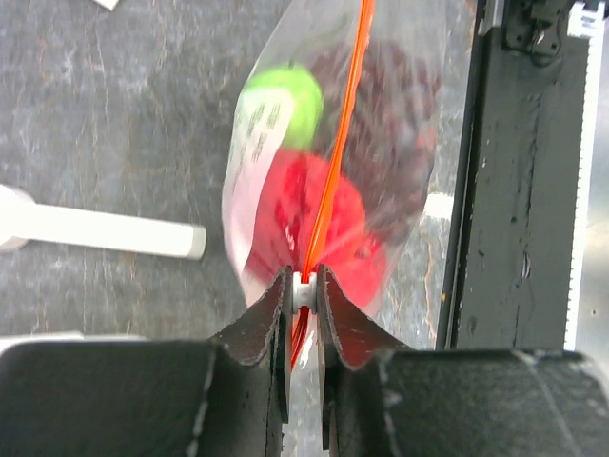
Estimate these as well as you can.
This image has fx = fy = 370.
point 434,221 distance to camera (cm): 38.2
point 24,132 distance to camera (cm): 35.0
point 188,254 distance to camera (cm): 33.3
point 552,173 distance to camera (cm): 39.6
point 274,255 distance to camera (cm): 16.0
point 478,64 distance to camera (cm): 40.4
